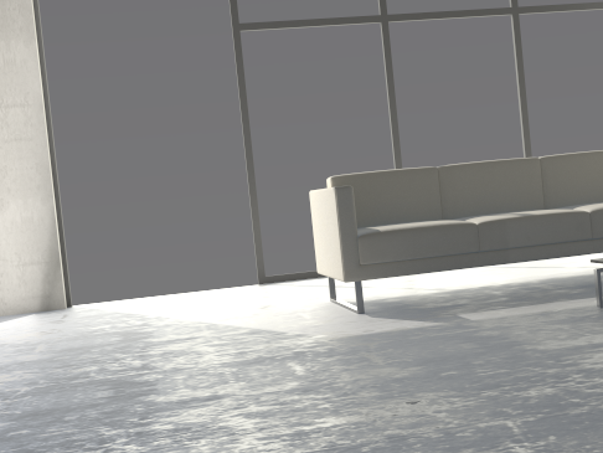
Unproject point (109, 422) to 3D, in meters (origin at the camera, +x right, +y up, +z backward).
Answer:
(-0.51, -0.53, -3.02)

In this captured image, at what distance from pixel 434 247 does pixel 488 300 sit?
35 centimetres

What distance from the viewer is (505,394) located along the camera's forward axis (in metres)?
2.78

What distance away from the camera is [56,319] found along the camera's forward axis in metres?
6.47

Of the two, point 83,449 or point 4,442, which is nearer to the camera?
point 83,449

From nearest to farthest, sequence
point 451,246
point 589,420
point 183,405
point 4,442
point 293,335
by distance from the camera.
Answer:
point 589,420 < point 4,442 < point 183,405 < point 293,335 < point 451,246

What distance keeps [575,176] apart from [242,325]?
6.57 feet

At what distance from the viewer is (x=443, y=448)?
2280 mm

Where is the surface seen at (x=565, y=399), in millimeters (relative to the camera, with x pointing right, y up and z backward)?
(643, -422, -2638)

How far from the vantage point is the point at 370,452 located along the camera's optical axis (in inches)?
91.6

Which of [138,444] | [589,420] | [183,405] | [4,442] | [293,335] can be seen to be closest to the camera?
[589,420]

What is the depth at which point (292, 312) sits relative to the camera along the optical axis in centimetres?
546

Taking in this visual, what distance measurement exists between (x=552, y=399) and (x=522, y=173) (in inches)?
127

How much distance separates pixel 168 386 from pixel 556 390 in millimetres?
1322

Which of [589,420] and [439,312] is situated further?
[439,312]

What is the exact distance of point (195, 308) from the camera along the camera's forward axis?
20.5ft

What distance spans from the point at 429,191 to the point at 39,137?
277 cm

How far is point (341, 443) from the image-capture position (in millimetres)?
2439

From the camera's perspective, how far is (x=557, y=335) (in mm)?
3694

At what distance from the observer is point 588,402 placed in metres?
2.56

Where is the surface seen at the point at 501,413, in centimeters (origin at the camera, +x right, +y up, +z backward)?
(47, -44, -255)

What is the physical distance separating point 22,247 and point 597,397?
17.0ft

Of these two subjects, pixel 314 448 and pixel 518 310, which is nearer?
pixel 314 448
